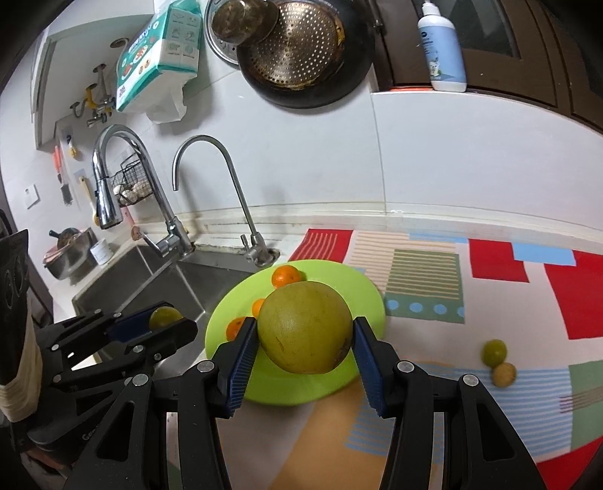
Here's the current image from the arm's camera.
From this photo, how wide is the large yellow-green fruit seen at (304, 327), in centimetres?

~4.5 centimetres

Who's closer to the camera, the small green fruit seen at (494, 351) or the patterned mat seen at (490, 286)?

The small green fruit

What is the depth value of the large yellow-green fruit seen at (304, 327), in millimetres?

~97 millimetres

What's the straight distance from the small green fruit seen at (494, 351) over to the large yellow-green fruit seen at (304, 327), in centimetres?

~20.4 centimetres

